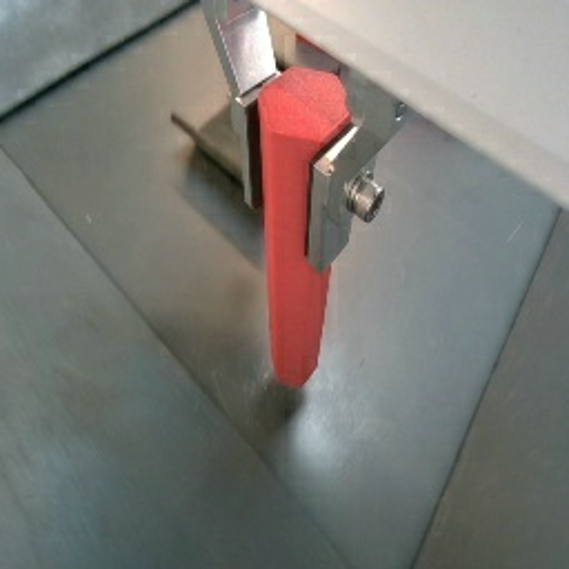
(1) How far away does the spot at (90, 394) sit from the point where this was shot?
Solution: About 193 mm
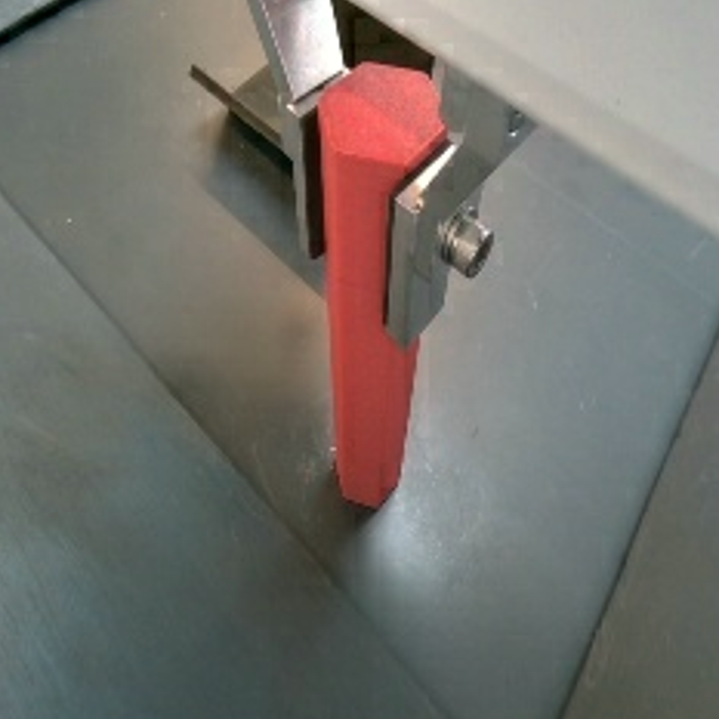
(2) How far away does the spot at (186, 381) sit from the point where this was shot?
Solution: About 257 mm
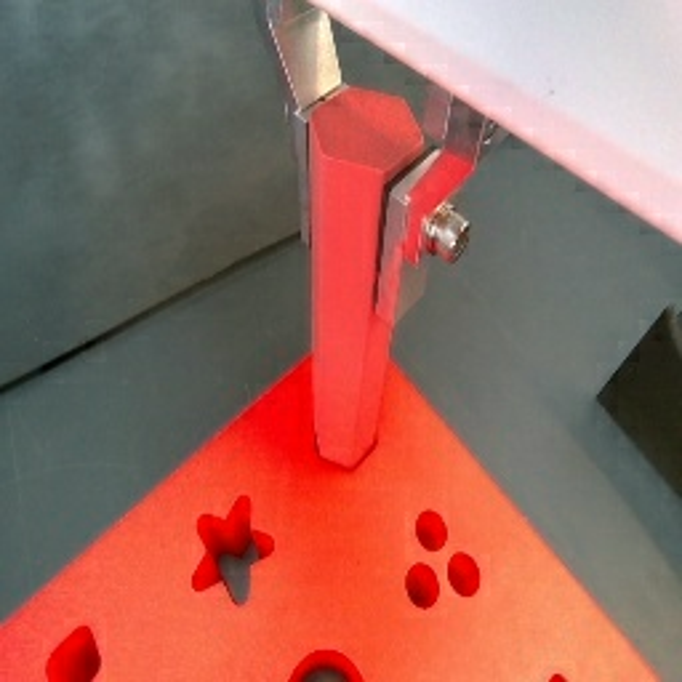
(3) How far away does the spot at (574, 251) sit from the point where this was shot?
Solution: About 362 mm
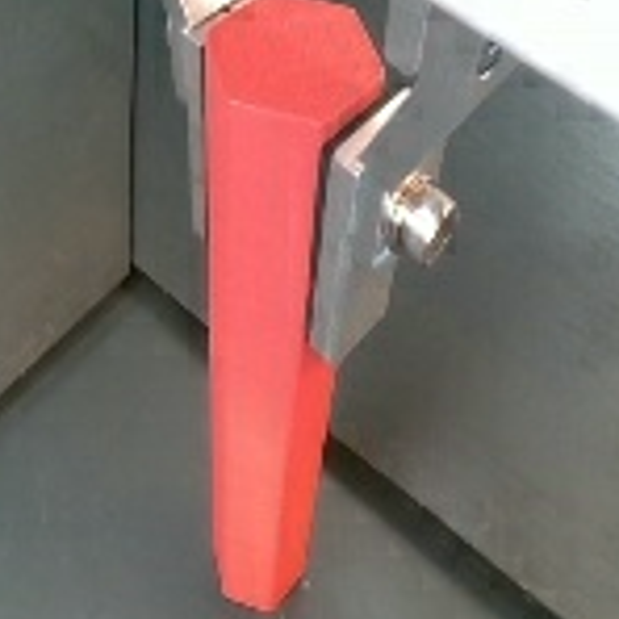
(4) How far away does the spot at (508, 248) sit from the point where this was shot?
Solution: About 233 mm
